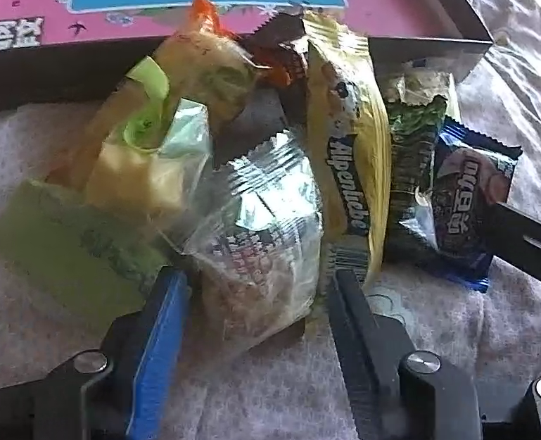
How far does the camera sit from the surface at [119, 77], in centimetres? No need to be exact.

17

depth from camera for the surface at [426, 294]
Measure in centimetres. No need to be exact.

19

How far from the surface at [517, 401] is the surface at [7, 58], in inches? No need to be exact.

8

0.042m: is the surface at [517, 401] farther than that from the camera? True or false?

true

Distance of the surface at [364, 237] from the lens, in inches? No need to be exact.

6

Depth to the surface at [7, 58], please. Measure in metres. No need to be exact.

0.14

